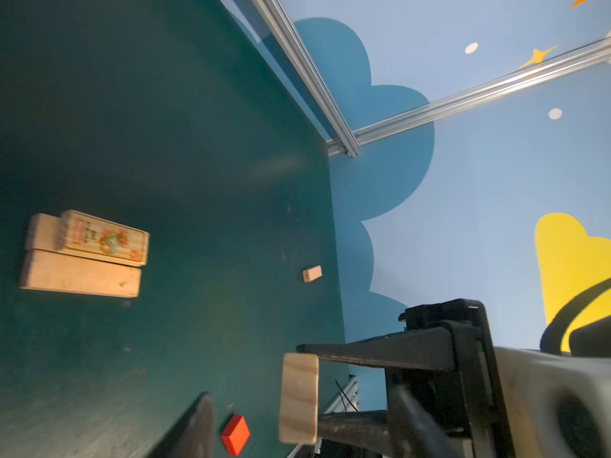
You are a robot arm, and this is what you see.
[request] Need depth of the tower located at 83,254 from the camera. Answer in a sentence.
[reply] That's 19 centimetres.
[request] How far is pixel 254,67 from me, looking through this camera? Tell me briefly.
[reply] About 52 centimetres.
[request] I'd like to know how much farther pixel 585,68 is than pixel 285,172 from where the camera is. Tell me briefly.
[reply] 9 centimetres more distance.
[request] How far from the camera would you say pixel 468,65 is? Answer in a sentence.
[reply] Its depth is about 66 centimetres.
[request] checking depth order, pixel 159,422 or pixel 391,159 nearer the camera? Answer in a sentence.
[reply] I'd say pixel 159,422.
[request] So how far is the tower located at 83,254 from pixel 159,422? Tell me briefly.
[reply] 17 centimetres
